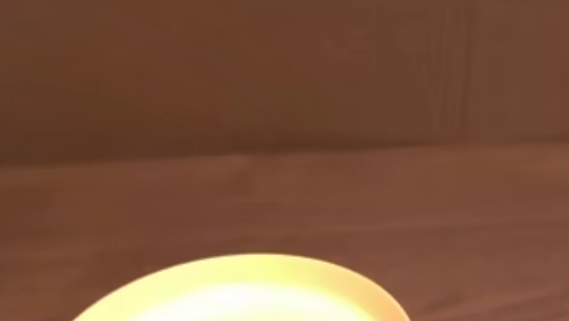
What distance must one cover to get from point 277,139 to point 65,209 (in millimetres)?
209

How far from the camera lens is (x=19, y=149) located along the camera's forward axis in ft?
2.205

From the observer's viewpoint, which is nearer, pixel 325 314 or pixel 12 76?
pixel 325 314

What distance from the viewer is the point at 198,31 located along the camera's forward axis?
594 mm

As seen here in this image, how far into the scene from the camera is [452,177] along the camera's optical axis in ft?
1.788

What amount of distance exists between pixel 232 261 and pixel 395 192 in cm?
19.6

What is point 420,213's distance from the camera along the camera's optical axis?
1.612 feet

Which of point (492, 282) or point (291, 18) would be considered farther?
point (291, 18)

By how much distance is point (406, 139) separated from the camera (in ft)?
2.037

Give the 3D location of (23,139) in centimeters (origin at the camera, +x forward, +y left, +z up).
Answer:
(66.6, 26.2, 1.9)

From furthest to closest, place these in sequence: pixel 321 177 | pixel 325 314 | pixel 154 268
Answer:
pixel 321 177 → pixel 154 268 → pixel 325 314

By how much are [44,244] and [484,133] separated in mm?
414

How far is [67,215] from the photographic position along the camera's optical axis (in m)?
0.534

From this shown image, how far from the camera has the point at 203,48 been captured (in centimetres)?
60.0

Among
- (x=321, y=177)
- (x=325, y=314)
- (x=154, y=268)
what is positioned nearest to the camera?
(x=325, y=314)

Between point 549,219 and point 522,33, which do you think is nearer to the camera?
point 549,219

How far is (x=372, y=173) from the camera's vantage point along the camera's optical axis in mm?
565

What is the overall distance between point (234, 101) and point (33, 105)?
0.200 metres

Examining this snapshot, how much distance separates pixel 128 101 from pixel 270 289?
32.6cm

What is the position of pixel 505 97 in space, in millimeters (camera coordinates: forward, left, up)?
(594, -218, 62)

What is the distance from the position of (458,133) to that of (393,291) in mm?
266

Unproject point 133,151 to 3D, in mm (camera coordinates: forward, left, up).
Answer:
(656, 151, 8)

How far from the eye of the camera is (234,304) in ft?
1.202
